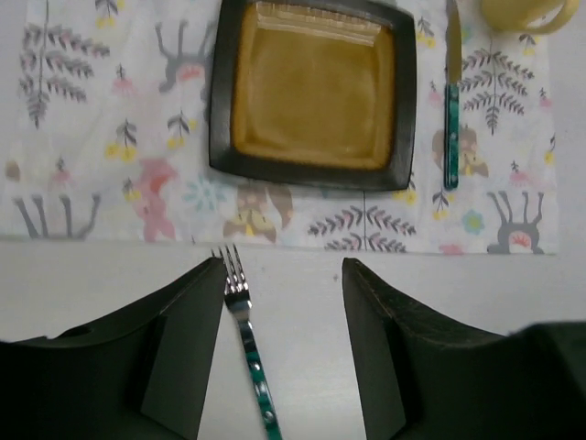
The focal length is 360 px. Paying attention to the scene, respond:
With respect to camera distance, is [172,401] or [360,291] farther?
[360,291]

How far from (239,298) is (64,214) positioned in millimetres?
170

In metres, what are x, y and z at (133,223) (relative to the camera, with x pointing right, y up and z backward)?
(-0.145, 0.002, -0.319)

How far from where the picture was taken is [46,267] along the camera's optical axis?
0.999 feet

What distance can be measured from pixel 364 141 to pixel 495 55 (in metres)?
0.195

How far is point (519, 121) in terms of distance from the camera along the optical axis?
39.9 cm

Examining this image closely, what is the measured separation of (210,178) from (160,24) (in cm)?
15.7

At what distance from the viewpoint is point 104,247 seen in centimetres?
31.3

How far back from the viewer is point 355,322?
0.121 meters

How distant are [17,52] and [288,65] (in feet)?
0.803

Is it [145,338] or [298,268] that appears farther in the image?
[298,268]

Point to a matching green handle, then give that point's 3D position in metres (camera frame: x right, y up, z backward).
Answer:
(245,339), at (-0.045, -0.103, -0.321)

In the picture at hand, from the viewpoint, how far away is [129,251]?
12.46 inches

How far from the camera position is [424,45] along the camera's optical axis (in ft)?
1.268

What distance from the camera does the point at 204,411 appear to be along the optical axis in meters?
0.313

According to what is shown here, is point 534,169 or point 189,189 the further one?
point 534,169

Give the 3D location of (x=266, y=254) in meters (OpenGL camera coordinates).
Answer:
(-0.027, -0.027, -0.336)

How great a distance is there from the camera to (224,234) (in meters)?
0.331
